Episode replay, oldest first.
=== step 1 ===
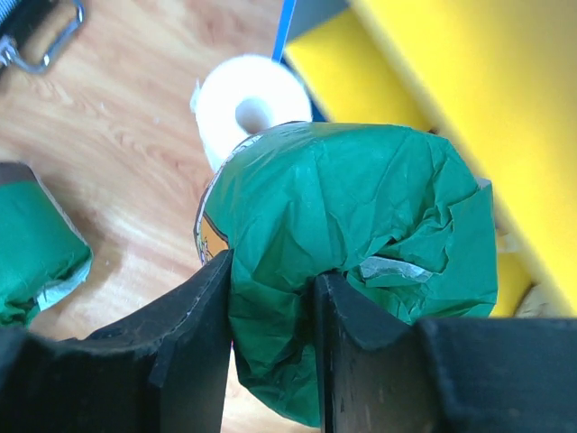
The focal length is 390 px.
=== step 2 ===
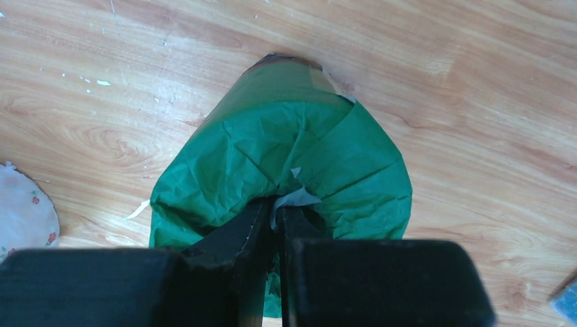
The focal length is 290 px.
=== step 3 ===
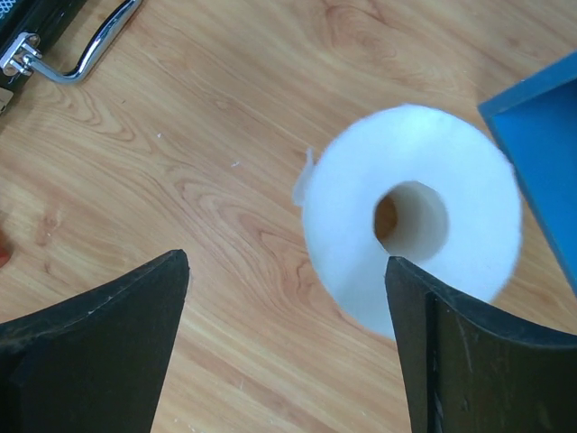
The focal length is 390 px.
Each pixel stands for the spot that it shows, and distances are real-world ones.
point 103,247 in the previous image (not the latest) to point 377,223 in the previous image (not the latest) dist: 25.4 centimetres
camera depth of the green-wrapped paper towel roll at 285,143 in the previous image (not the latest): 10.7 centimetres
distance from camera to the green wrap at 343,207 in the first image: 12.3 centimetres
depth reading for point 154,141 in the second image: 22.5 centimetres
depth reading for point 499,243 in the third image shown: 18.4 centimetres
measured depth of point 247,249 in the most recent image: 30.7 centimetres
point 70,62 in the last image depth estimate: 30.6 centimetres
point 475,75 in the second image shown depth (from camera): 21.4 centimetres
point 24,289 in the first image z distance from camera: 34.5 centimetres
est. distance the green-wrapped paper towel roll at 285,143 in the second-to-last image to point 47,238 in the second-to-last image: 24.5 centimetres
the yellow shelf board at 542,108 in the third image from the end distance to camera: 22.5 centimetres
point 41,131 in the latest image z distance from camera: 31.1 centimetres
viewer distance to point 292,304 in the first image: 12.2 centimetres
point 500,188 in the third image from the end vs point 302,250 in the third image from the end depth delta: 9.6 centimetres
